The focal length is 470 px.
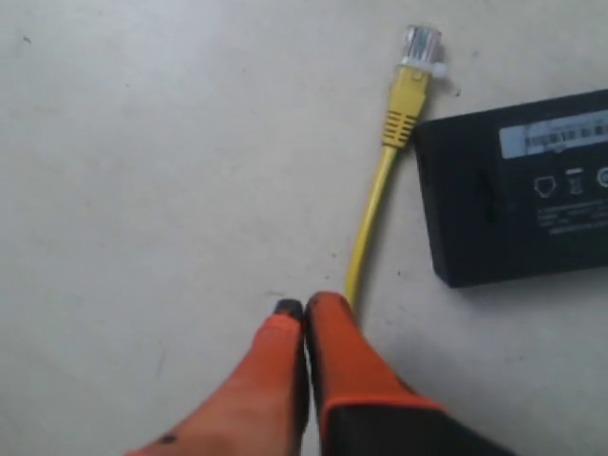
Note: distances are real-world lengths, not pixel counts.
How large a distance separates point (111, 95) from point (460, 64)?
5.07 inches

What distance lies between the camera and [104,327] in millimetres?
182

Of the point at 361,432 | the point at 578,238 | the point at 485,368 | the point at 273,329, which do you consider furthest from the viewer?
the point at 485,368

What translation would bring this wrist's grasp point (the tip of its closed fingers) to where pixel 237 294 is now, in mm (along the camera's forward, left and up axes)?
(57, 26, 1)

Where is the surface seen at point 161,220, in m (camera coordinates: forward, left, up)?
(0.178, 0.054, -0.005)

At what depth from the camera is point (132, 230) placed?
0.18 meters

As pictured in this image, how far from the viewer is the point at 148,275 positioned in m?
0.18

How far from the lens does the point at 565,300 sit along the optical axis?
16.7 cm

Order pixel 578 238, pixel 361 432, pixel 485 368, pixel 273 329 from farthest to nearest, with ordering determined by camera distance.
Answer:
pixel 485 368, pixel 578 238, pixel 273 329, pixel 361 432

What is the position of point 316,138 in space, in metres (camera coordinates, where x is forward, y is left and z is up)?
(0.173, -0.005, 0.026)

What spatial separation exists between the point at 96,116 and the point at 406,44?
11.8 centimetres

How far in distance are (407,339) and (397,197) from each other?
0.05m

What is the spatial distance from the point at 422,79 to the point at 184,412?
0.499ft

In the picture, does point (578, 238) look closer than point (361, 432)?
No

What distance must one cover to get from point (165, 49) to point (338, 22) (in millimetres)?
65

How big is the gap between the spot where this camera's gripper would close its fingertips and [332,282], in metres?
0.05

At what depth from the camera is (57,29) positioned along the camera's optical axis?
17.8cm

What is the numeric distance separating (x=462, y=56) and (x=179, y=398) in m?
0.17

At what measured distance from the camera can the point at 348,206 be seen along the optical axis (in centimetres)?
17.2

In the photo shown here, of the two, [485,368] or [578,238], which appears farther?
[485,368]

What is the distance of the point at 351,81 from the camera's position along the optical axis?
0.560 feet

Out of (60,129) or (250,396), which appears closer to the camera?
(250,396)

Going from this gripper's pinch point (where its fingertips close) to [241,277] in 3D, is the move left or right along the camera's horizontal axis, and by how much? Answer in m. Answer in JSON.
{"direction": "left", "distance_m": 0.025}

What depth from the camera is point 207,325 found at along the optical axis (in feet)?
0.59

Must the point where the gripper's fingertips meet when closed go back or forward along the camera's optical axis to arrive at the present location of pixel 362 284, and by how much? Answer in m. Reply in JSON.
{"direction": "forward", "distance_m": 0.052}

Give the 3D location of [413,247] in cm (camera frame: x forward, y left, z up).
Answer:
(17.0, -4.0, -1.4)

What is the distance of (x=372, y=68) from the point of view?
17.0cm
